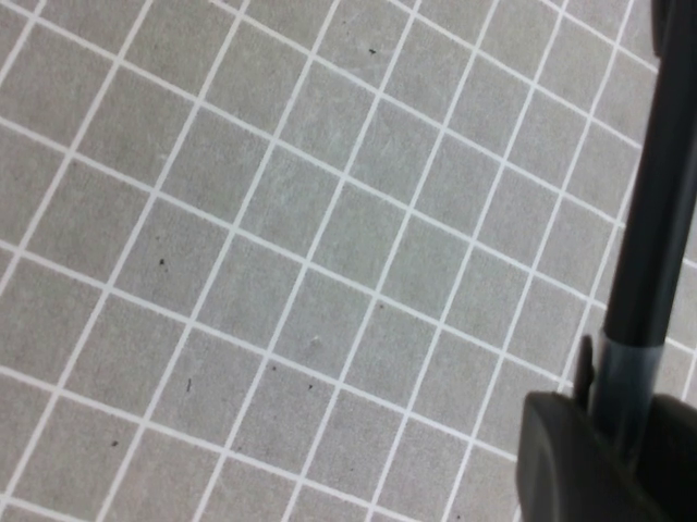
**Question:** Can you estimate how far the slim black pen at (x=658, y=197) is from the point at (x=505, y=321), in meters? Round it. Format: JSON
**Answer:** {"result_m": 0.26}

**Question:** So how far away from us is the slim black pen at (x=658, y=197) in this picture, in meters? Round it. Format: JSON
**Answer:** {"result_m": 0.09}

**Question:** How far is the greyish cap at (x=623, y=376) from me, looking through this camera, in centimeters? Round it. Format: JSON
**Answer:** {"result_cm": 9}

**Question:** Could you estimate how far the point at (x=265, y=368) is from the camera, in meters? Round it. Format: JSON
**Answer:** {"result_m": 0.30}

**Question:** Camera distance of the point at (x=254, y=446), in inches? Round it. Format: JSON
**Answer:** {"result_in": 12}

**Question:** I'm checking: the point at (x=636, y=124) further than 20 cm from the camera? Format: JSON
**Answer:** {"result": true}

